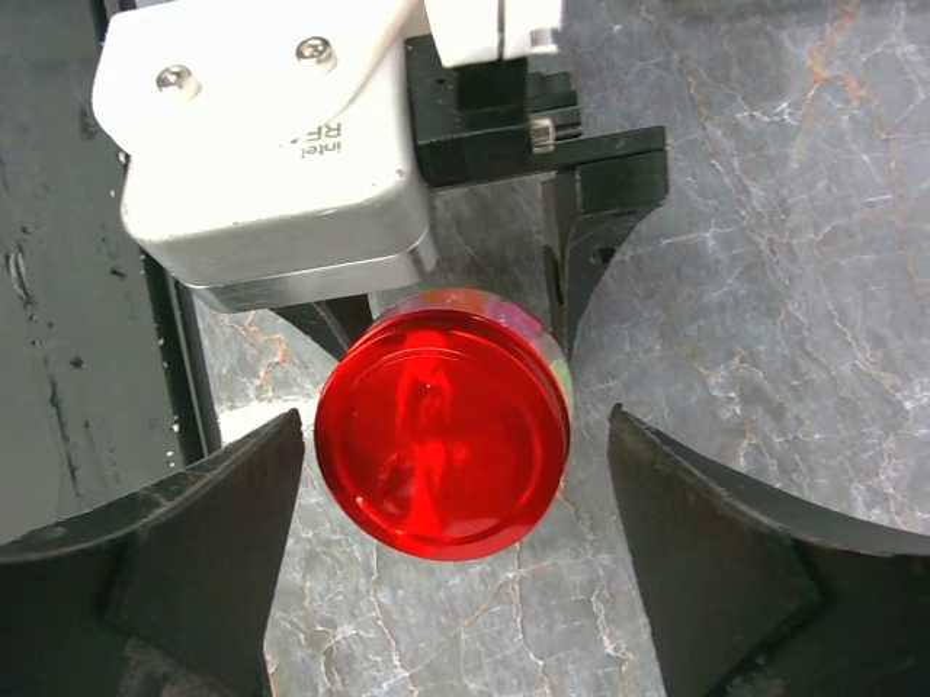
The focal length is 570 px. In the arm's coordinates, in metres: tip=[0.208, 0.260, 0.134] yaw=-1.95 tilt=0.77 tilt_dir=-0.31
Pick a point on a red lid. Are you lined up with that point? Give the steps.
Red lid: pixel (441, 436)
Going straight down, the gripper lands at: (455, 429)
Gap right in the picture: about -0.003 m
Gap up in the picture: about 0.001 m
Picture right, in the arm's axes = (cos(yaw), sin(yaw)) = (cos(-1.95), sin(-1.95)) = (-0.370, -0.929)
Picture up, in the arm's axes = (-sin(yaw), cos(yaw)) = (0.929, -0.370)
Move = gap right * picture right + gap up * picture up = -0.003 * (-0.370, -0.929) + 0.001 * (0.929, -0.370) = (0.002, 0.002) m
New position = tip + move = (0.208, 0.260) + (0.002, 0.002) = (0.210, 0.262) m
Length of the move = sqrt(0.002^2 + 0.002^2) = 0.003 m
Lined up (within 0.02 m)? 0.003 < 0.02, so yes
